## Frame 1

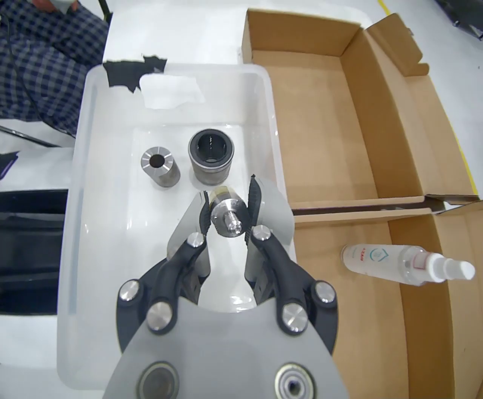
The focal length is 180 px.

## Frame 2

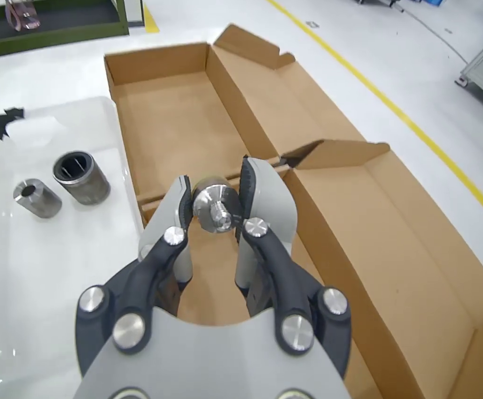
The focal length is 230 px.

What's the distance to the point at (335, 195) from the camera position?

around 34.0 cm

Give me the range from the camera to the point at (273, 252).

around 8.4 cm

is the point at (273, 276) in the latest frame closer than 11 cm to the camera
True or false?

true

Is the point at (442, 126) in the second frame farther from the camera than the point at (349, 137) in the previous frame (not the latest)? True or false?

true

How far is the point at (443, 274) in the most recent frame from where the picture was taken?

around 37.6 cm

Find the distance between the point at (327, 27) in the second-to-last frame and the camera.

around 29.6 cm

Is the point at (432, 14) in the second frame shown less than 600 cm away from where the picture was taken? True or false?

true

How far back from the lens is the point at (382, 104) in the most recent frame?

around 166.2 cm

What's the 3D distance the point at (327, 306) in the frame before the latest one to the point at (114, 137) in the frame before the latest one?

around 30.5 cm

